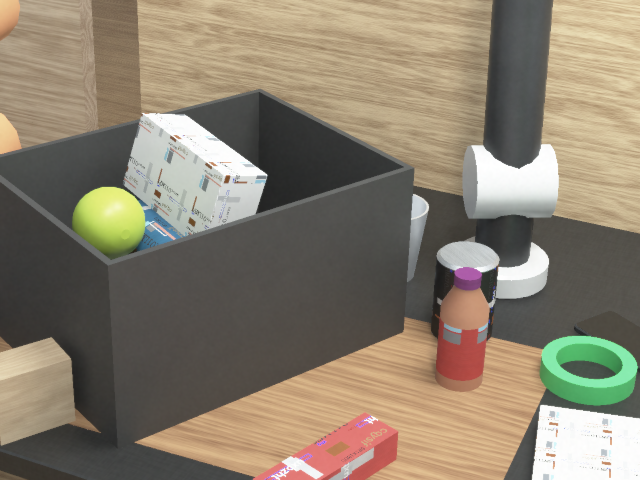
Hey, which is nearer the camera, the box at 190,174 or pixel 258,159? Answer in JSON.

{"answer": "box at 190,174"}

For the log: distance between the bottle at 462,333 and the box at 190,174? Answer in m. Answer in JSON.

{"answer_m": 0.35}

Measure the straight-line distance from pixel 117,452 to pixel 79,438. Answer in m. Answer in JSON.

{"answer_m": 0.05}

Find the distance between pixel 532,111 and the camera. Answer in m. Answer in JSON.

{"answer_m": 1.60}

